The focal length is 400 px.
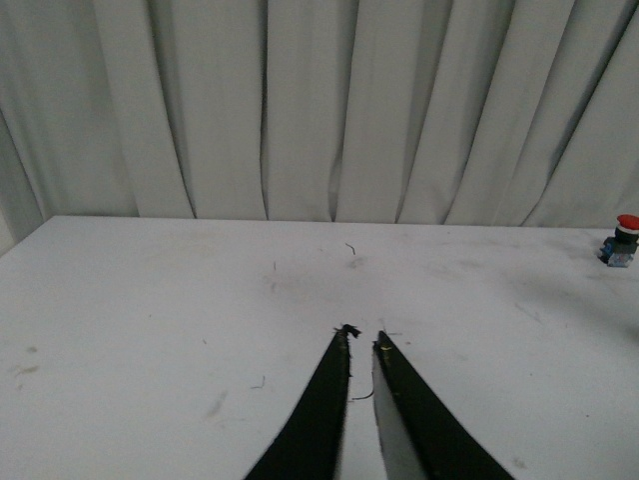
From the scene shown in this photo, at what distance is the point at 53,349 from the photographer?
425mm

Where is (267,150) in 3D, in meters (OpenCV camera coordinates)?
(-0.082, -0.148, 0.618)

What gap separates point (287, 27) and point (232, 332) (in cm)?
38.6

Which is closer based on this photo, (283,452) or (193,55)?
(283,452)

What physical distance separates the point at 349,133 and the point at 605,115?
0.378 metres

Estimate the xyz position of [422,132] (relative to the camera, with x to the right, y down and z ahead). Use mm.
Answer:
(152, -167, 588)

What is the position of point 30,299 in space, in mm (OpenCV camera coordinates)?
(-364, 67, 497)

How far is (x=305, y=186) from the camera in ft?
2.134

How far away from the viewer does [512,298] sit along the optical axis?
53.7cm

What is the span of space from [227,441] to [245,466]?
0.094 ft

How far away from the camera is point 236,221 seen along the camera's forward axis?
690mm

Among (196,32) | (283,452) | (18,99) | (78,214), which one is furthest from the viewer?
(78,214)

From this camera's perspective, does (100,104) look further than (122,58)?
Yes

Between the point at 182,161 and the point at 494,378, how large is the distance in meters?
0.532

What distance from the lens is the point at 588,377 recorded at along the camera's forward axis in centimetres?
42.4

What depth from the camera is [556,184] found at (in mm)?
652

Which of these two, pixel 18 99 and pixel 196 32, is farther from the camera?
pixel 18 99

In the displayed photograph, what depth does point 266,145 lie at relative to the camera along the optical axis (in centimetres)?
61.3

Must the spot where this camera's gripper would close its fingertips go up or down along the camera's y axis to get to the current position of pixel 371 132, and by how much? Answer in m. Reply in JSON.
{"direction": "up", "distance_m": 0.188}

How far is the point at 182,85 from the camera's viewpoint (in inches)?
21.62

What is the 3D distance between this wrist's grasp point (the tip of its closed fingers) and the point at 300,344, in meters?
0.357

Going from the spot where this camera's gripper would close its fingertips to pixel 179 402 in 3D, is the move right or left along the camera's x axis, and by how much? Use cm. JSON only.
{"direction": "left", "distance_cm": 14.1}

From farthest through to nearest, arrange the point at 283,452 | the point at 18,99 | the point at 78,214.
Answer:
1. the point at 78,214
2. the point at 18,99
3. the point at 283,452

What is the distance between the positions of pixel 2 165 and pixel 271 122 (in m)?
0.386

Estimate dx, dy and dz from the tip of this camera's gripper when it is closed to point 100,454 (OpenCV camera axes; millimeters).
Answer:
(-191, 151, 225)

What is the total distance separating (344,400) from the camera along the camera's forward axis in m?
0.075

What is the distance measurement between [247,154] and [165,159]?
0.414ft
